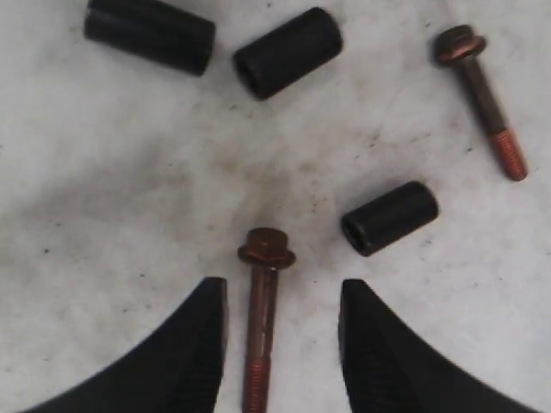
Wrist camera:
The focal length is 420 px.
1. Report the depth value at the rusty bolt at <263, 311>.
15cm
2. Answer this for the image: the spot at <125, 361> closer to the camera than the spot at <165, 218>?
Yes
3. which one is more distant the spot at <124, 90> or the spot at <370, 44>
The spot at <370, 44>
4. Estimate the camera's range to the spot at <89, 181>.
14cm
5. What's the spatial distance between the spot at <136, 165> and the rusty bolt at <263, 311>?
7cm
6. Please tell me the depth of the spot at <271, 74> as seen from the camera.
13cm
